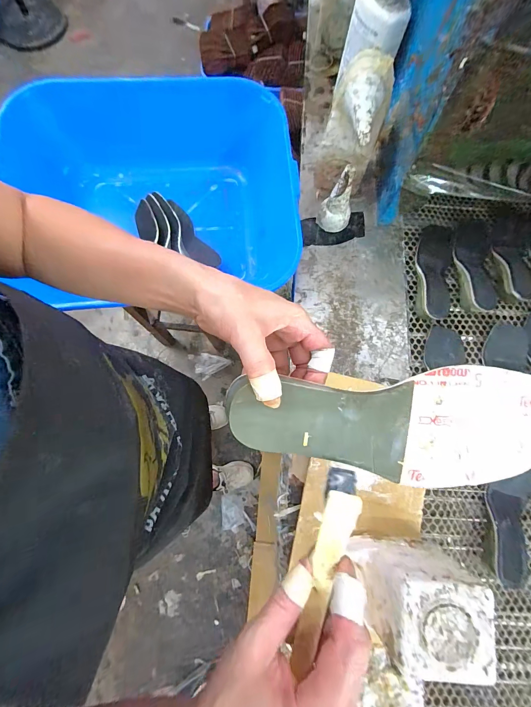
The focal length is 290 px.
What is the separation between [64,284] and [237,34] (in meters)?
1.956

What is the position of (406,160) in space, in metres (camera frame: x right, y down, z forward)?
(0.246, -0.338, 0.515)

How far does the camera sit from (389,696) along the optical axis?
18.65 inches

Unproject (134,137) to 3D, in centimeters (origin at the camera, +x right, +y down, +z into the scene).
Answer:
(-31.9, -52.3, 71.4)

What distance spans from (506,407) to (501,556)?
483mm

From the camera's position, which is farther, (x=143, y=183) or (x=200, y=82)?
(x=143, y=183)

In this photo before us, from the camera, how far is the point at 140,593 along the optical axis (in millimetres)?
1118

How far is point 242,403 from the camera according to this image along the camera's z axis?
202mm

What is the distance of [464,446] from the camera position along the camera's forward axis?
0.196 m

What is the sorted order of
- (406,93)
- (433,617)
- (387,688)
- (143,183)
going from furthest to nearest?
(143,183) > (406,93) > (387,688) > (433,617)

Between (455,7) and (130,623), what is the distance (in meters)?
1.786

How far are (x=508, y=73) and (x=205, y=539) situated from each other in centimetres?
147.0

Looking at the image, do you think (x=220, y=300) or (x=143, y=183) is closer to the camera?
(x=220, y=300)

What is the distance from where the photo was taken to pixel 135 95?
0.661 meters

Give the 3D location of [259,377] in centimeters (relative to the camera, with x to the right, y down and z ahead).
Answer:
(-0.4, 1.5, 18.6)

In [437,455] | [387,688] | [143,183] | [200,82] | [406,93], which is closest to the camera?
[437,455]

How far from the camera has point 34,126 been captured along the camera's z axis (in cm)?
65.4

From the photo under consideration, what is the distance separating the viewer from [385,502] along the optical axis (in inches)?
18.74

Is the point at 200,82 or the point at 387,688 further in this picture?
the point at 200,82

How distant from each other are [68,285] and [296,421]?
25.3cm

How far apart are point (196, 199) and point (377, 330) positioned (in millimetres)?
602

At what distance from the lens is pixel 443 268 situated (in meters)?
0.654

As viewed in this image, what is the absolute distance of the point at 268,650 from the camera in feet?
0.577
